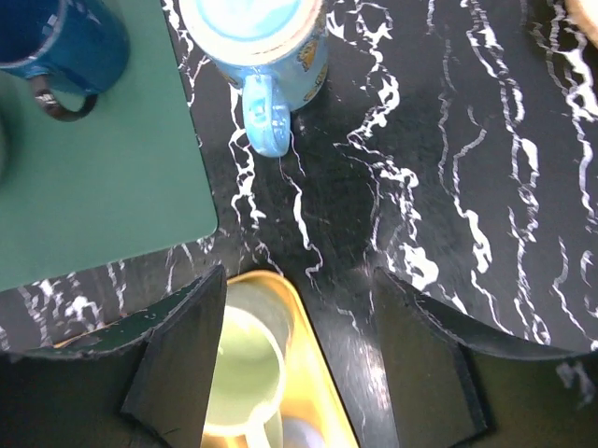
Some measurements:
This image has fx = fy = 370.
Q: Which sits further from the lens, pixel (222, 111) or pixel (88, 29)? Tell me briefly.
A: pixel (222, 111)
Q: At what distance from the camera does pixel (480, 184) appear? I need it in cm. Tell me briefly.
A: Pixel (480, 184) sits about 30.5 centimeters away.
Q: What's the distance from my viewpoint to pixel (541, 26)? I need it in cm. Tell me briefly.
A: Maybe 29.4 centimeters.
